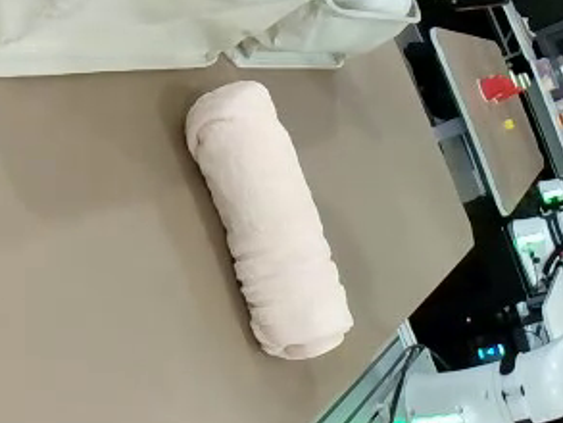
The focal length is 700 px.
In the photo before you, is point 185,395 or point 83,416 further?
point 185,395

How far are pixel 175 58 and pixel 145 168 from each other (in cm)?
11.5

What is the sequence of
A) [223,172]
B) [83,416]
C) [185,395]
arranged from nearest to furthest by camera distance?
1. [83,416]
2. [185,395]
3. [223,172]

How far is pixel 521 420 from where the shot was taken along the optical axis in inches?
37.70

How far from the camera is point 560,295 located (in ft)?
7.297

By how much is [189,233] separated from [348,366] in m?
0.225

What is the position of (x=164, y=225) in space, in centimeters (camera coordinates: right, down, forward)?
(-8.3, 1.0, 49.2)

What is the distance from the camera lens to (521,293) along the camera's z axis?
1944 millimetres

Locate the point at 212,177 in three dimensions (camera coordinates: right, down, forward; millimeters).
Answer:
(-52, -26, 527)

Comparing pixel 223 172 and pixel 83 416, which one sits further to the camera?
pixel 223 172

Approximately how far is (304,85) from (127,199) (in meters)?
0.358

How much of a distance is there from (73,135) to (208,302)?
6.09 inches

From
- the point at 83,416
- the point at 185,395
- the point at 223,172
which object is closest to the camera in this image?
the point at 83,416

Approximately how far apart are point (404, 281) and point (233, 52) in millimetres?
349

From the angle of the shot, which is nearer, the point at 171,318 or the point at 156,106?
the point at 171,318

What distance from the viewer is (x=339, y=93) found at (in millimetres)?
855

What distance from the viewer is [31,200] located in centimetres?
39.7

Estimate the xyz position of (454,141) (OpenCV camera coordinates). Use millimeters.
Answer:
(555, -231, 2194)

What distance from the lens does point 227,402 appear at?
1.578 ft

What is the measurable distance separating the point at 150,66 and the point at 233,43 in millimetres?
103

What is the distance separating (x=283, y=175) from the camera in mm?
523

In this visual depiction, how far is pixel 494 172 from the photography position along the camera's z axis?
6.645ft

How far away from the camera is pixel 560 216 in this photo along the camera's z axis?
2014 millimetres
